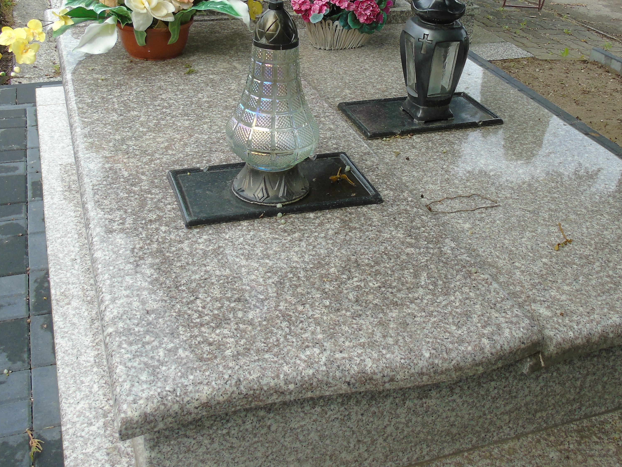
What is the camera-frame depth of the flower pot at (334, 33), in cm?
314.1
